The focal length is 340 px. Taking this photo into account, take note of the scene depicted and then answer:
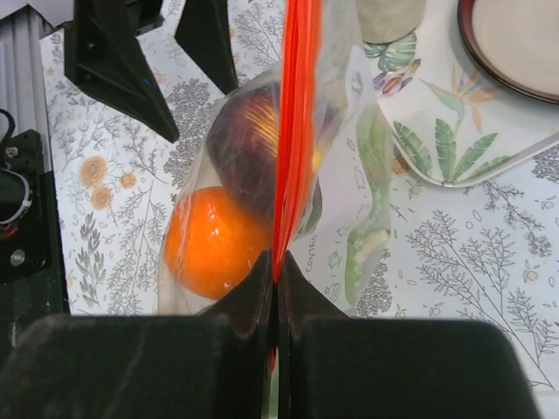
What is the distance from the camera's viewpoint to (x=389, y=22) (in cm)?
33.4

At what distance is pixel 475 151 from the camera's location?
0.317m

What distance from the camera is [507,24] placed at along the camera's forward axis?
12.94 inches

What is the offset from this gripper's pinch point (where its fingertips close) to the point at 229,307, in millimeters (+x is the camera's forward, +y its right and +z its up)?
(-66, -11, -4)

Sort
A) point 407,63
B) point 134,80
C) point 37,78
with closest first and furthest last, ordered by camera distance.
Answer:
point 134,80 → point 407,63 → point 37,78

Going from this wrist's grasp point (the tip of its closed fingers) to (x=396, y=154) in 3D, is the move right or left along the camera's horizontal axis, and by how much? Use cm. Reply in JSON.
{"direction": "right", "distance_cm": 11.7}

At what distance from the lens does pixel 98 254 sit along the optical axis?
0.389 metres

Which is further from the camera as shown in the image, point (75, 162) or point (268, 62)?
point (75, 162)

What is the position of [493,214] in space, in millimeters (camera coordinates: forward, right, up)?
(303, 191, -1)

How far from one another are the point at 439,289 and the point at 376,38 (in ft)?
0.852

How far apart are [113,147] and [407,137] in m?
0.345

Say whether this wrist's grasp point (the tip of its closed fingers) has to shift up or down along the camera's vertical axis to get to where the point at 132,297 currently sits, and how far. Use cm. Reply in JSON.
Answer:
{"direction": "down", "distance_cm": 7.1}

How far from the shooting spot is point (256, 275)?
0.109 meters

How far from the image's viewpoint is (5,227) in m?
0.418

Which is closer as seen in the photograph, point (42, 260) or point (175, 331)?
point (175, 331)

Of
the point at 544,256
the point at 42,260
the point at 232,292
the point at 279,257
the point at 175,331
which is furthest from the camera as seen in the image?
the point at 42,260

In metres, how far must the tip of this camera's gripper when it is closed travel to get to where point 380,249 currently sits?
0.194

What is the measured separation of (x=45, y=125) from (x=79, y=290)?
0.246m

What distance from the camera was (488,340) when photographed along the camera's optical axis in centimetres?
3.2

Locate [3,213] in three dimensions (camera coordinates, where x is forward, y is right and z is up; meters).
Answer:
(0.400, -0.327, 0.000)

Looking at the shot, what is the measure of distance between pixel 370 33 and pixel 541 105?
0.575ft

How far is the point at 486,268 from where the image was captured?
0.962ft

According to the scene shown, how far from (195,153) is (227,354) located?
0.376 metres

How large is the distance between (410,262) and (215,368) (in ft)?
0.998

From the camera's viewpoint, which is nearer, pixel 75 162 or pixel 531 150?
pixel 531 150

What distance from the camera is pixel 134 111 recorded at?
258 millimetres

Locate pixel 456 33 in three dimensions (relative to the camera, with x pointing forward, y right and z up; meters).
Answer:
(0.349, 0.181, 0.185)
